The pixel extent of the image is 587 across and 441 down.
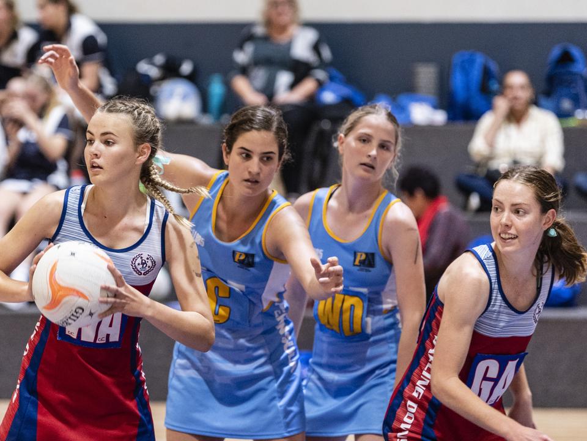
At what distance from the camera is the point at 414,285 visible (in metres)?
5.96

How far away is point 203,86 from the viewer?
16355 millimetres

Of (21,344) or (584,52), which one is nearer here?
(21,344)

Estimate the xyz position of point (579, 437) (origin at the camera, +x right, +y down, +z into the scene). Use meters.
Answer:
(1.46, 1.11, 9.26)

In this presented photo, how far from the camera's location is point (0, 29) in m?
13.8

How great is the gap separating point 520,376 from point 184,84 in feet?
29.9

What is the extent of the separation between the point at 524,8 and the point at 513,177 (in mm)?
11134

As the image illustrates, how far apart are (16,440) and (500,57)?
11.6 meters

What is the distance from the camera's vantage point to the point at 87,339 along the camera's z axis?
15.5 ft

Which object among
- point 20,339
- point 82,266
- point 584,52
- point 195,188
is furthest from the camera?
point 584,52

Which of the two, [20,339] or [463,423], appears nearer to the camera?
[463,423]

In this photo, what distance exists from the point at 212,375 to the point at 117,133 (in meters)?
1.36

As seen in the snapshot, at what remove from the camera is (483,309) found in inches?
188

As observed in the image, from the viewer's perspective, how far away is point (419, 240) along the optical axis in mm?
6127

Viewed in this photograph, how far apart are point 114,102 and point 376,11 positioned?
1141 centimetres

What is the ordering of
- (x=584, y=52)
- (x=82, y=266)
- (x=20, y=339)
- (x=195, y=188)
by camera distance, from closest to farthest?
(x=82, y=266), (x=195, y=188), (x=20, y=339), (x=584, y=52)

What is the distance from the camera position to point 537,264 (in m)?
5.06

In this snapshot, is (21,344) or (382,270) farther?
(21,344)

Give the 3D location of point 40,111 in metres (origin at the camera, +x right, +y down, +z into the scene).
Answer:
(-1.80, -0.77, 12.84)

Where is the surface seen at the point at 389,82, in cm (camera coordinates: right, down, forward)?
(87, -124, 1627)

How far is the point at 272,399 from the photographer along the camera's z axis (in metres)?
5.89

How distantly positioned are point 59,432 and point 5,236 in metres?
0.53

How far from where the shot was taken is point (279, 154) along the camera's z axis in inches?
231
